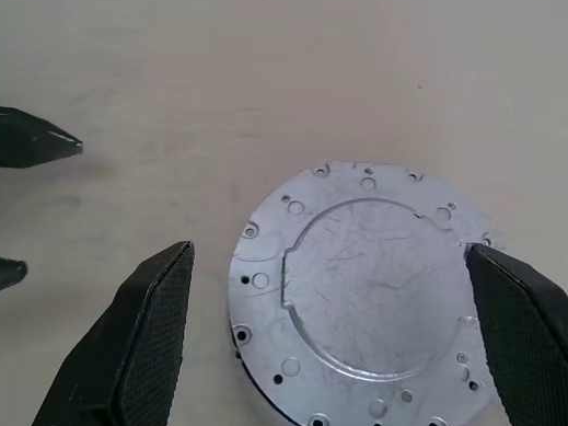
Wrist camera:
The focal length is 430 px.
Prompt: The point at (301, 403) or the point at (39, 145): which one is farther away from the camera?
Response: point at (39, 145)

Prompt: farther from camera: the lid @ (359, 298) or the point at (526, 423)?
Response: lid @ (359, 298)

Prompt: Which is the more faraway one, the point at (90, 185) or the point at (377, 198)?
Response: point at (90, 185)

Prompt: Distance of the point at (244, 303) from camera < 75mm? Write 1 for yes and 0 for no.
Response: 0

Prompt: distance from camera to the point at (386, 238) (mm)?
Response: 151

